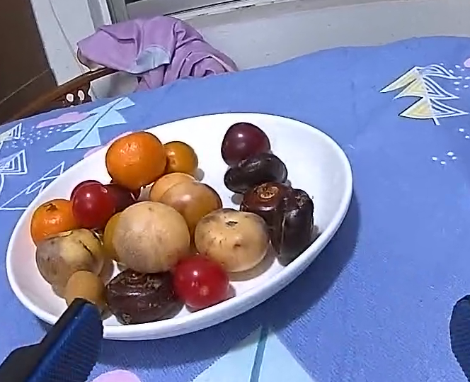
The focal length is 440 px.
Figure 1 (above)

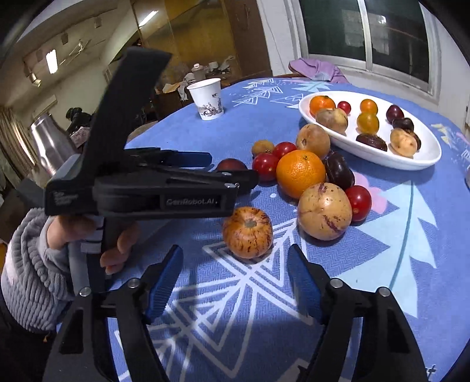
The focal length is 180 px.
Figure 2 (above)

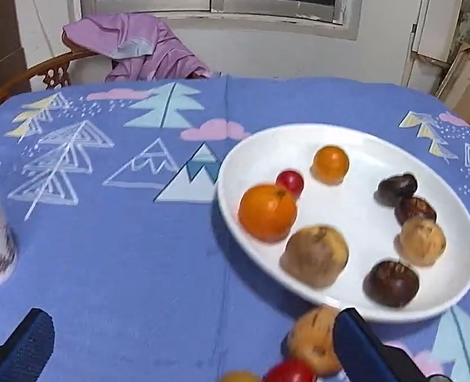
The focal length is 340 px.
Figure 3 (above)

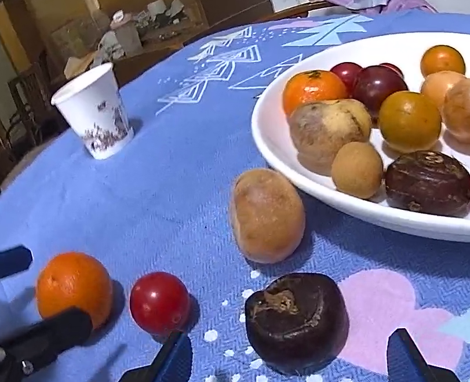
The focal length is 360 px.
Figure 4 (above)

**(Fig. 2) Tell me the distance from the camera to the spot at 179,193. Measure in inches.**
I'd say 3.8 inches.

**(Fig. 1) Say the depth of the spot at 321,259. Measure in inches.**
Roughly 10.7 inches.

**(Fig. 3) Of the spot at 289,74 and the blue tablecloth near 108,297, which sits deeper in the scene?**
The farther one is the spot at 289,74.

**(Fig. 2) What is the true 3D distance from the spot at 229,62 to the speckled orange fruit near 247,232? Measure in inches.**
Somewhere around 55.7 inches.

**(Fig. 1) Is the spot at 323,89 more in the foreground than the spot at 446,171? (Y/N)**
N

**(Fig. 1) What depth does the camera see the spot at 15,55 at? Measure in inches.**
50.3 inches from the camera.

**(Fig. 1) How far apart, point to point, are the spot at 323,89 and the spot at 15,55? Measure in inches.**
Somewhere around 47.1 inches.

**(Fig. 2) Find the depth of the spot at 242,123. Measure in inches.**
Approximately 12.3 inches.

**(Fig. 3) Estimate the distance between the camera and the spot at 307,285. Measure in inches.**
The spot at 307,285 sits about 9.1 inches away.

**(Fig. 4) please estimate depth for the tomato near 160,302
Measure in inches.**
Around 6.0 inches.

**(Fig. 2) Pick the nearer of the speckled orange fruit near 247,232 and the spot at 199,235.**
It's the speckled orange fruit near 247,232.

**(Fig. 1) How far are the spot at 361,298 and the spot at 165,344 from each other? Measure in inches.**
approx 4.5 inches

